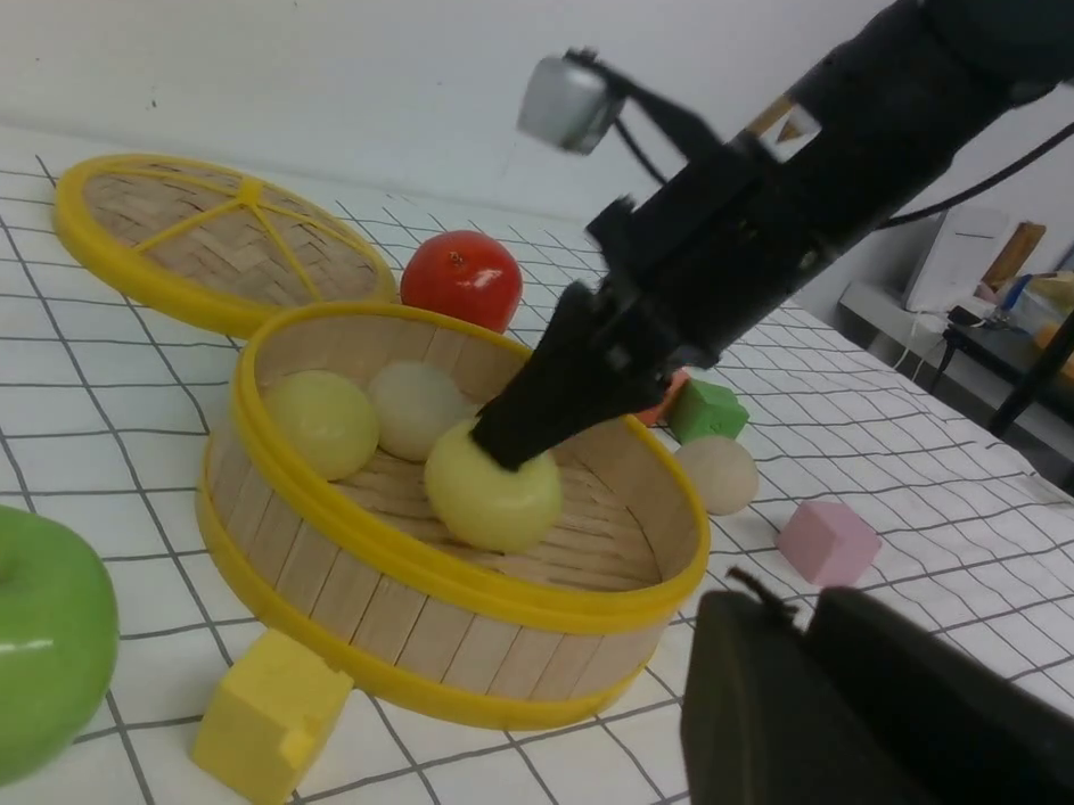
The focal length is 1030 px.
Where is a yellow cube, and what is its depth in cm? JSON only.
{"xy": [277, 700], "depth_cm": 32.0}
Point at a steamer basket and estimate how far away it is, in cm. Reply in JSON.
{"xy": [500, 641], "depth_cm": 36.7}
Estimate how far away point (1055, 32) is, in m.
0.312
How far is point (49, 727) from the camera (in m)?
0.278
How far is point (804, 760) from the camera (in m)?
0.085
